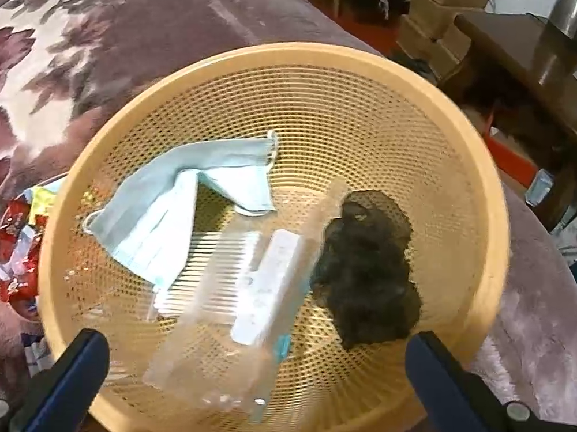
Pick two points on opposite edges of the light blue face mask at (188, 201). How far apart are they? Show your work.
True span ≈ 16.1 cm
Opposite edges: (113, 257), (276, 137)
Span in pixels = √((276 − 113)² + (257 − 137)²) = 202 px
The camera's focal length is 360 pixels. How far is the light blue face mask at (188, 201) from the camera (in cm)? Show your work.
Depth = focal length × true span / span in pixels = 360 × 16.1 / 202 = 28.7 cm
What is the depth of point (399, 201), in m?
0.236
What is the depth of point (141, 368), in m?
0.206
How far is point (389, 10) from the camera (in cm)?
114.4
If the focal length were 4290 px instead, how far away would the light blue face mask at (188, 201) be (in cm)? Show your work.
Depth = focal length × true span / span in pixels = 4290 × 16.1 / 202 = 341.9 cm
